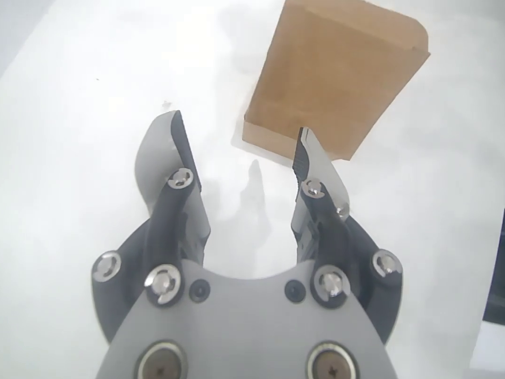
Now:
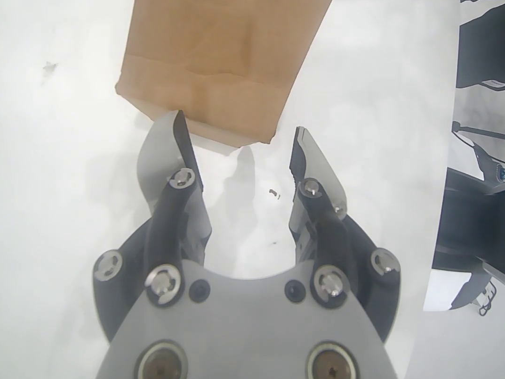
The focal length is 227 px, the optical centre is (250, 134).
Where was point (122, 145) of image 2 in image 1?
[209, 166]
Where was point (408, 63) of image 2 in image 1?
[461, 105]
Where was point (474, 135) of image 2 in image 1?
out of view
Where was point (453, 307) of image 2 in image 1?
out of view
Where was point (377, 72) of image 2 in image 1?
[430, 114]
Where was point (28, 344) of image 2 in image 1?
hidden
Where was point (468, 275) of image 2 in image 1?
out of view
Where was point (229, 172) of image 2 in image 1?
[292, 196]
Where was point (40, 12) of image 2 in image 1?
[157, 64]
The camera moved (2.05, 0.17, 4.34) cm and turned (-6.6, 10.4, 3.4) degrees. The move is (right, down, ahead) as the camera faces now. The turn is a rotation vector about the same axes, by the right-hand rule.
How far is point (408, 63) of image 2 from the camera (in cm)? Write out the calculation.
Same point in image 1: (461, 105)
Lens distortion: too large to triangulate
Estimated depth ≈ 26.4 cm
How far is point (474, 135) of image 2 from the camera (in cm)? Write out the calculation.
Same point in image 1: out of view, so can't triangulate
Estimated depth ≈ 123.1 cm
